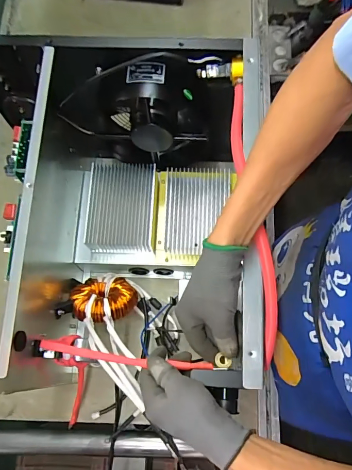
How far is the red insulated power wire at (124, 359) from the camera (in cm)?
43.2
